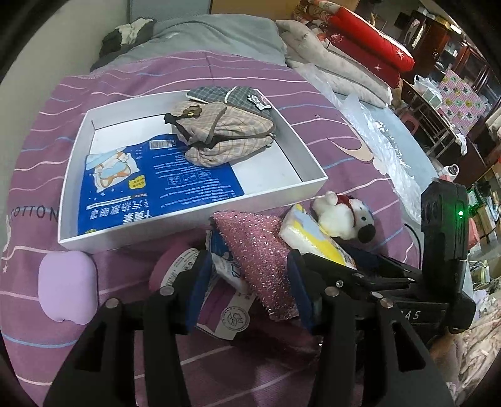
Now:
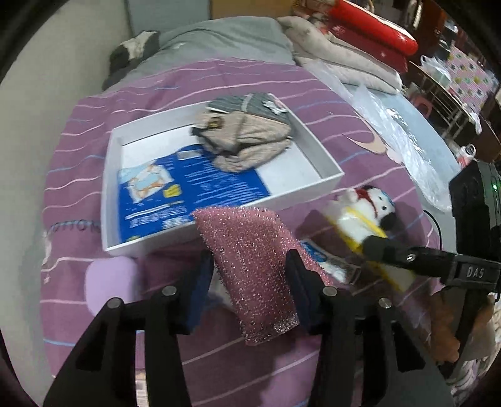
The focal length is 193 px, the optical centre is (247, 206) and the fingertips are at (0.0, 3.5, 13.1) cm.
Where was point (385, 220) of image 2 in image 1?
[363, 231]
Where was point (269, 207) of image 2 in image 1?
[242, 208]
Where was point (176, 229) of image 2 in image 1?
[136, 224]
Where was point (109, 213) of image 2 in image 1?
[70, 201]
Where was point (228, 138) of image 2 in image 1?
[203, 128]
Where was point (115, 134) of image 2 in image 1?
[88, 116]
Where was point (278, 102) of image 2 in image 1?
[263, 98]
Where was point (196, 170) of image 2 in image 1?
[166, 161]
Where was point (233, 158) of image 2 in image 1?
[206, 151]
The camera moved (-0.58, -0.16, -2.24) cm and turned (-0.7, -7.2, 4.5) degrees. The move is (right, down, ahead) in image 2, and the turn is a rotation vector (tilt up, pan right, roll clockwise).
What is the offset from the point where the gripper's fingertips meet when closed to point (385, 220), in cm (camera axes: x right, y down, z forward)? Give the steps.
Same point in image 1: (363, 231)
Lens distortion: too large to triangulate
Estimated depth ~ 18.6 cm
Right of the camera ~ 16.3 cm
Down from the camera ~ 1.7 cm
From the fingertips = (right, down, depth) - fingertips = (16.3, 1.7, 18.6) - (0.0, 3.5, 13.1) = (16.3, -1.8, 5.5) cm
If I closed now, would that point be between the fingertips? no
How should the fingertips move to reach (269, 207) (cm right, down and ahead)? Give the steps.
Same point in image 1: (242, 208)
Lens distortion: small
With the camera's turn undone = (242, 208) rotated by (0.7, 7.2, -4.5) degrees = (266, 205)
Parallax in x = 266 - 269 = -3 px, too small to triangulate
Estimated depth ~ 18.9 cm
Right of the camera = (x - centre x) * depth / focal length = (269 - 247) * 18.9 / 193 = 2.2 cm
Down from the camera = (y - centre y) * depth / focal length = (207 - 206) * 18.9 / 193 = 0.1 cm
From the fingertips = (right, down, depth) - fingertips = (2.2, 0.1, 18.9) - (0.0, 3.5, 13.1) = (2.2, -3.4, 5.8) cm
If I closed now, would that point be between the fingertips? no
